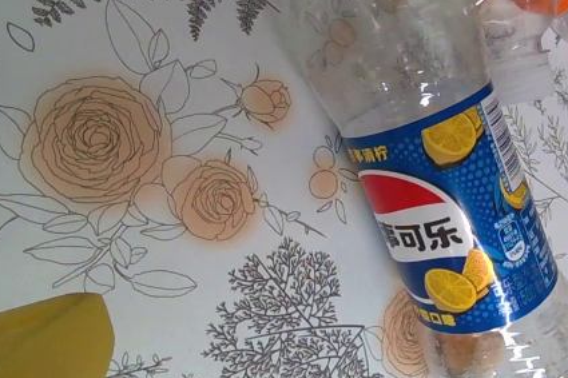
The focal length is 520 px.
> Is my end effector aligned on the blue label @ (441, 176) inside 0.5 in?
No
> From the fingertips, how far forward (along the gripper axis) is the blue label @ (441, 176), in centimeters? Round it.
7
